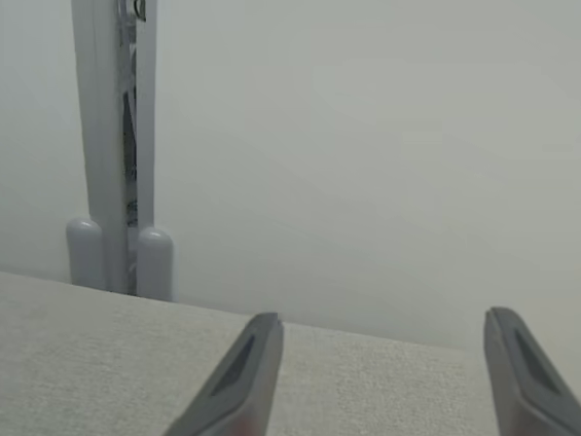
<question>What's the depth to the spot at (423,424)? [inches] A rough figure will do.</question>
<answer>11 inches</answer>
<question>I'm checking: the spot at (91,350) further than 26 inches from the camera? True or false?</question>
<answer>false</answer>
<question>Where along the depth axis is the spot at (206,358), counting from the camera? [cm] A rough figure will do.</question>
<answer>31 centimeters</answer>
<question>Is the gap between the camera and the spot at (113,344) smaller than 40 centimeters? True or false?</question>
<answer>true</answer>
